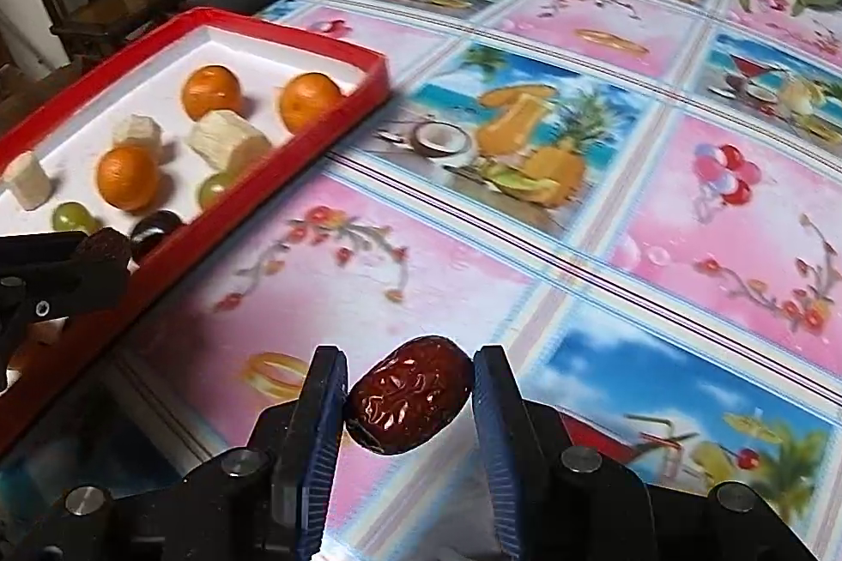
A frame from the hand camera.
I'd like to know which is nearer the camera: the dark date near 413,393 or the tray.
dark date
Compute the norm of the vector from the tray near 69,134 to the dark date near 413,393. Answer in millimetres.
339
